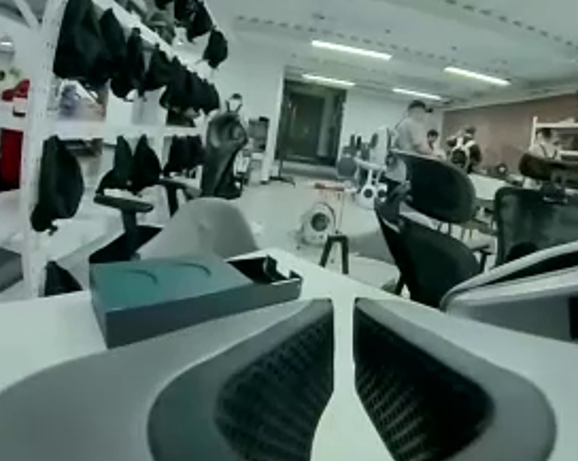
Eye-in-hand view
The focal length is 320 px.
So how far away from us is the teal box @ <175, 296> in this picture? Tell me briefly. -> About 51 cm from the camera.
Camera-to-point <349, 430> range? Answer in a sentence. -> It's roughly 38 cm from the lens.
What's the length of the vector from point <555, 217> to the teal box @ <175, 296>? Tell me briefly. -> About 148 cm.
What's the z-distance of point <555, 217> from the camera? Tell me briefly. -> Looks like 115 cm.
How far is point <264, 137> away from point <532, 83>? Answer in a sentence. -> I get 397 cm.
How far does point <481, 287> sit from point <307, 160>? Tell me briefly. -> Looks like 435 cm.
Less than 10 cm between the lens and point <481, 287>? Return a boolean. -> false
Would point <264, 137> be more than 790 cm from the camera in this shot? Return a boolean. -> false
